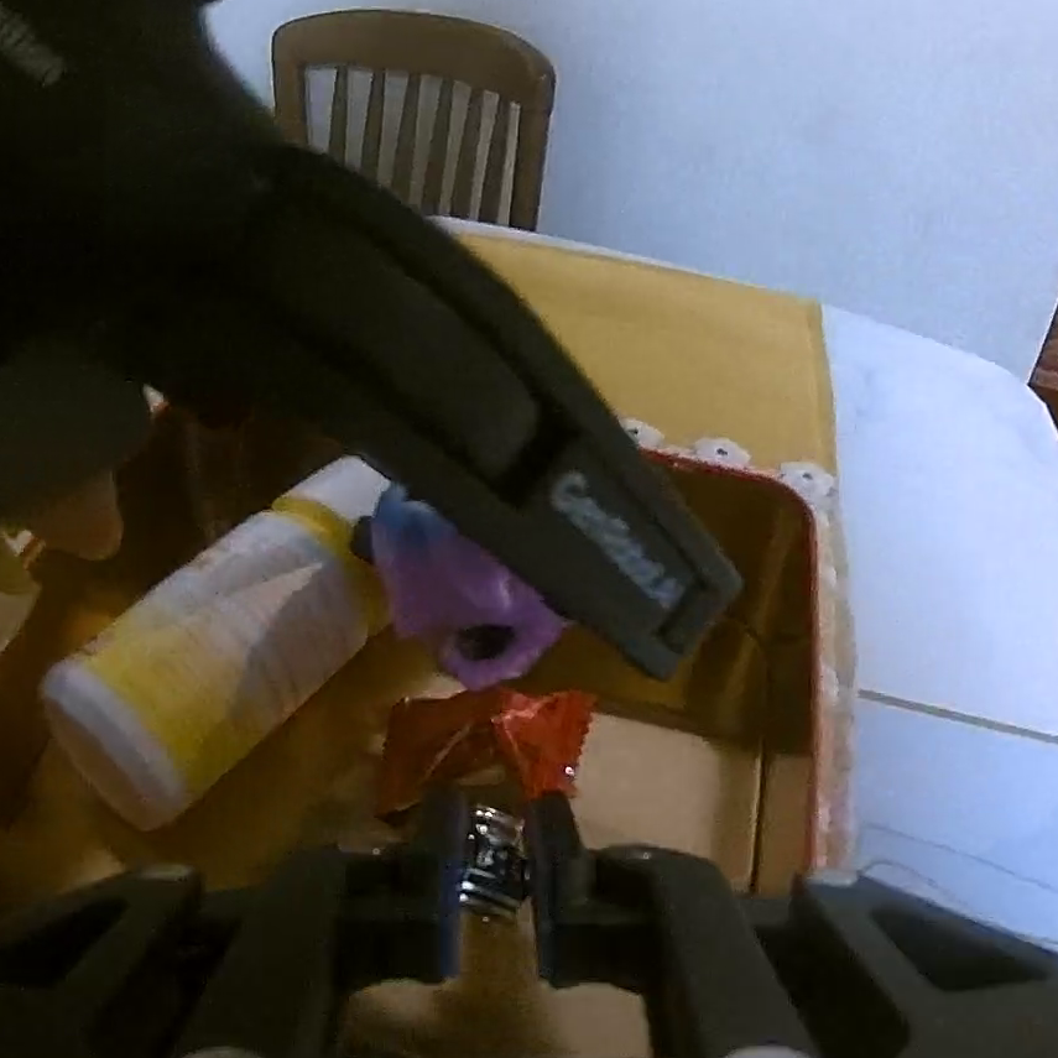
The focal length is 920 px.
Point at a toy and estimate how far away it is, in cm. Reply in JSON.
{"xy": [472, 604], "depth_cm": 18.3}
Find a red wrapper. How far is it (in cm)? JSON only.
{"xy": [509, 740], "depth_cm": 20.8}
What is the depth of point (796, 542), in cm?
23.1
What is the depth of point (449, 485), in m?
0.09
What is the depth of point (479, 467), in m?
0.09
